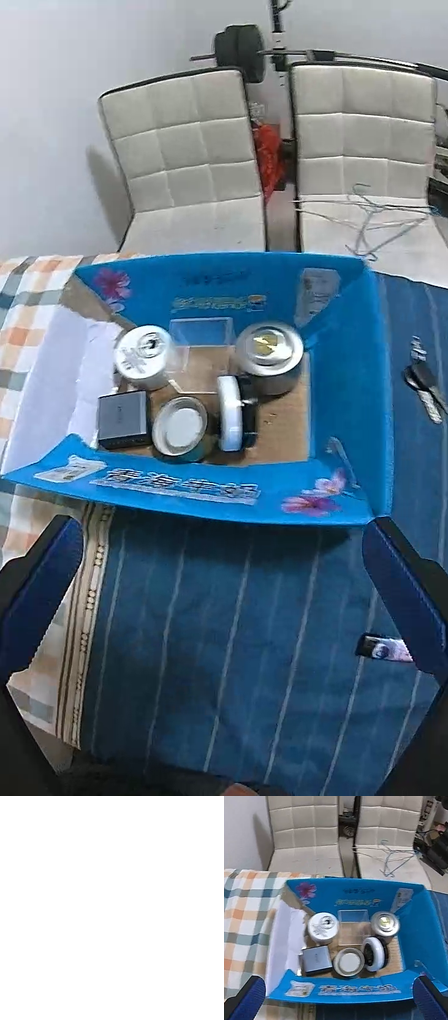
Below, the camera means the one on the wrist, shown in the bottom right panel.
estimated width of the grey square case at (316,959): 6.2 centimetres
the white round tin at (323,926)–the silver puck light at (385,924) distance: 13.9 centimetres
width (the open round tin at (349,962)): 6.7 centimetres
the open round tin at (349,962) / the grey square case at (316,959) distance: 7.0 centimetres
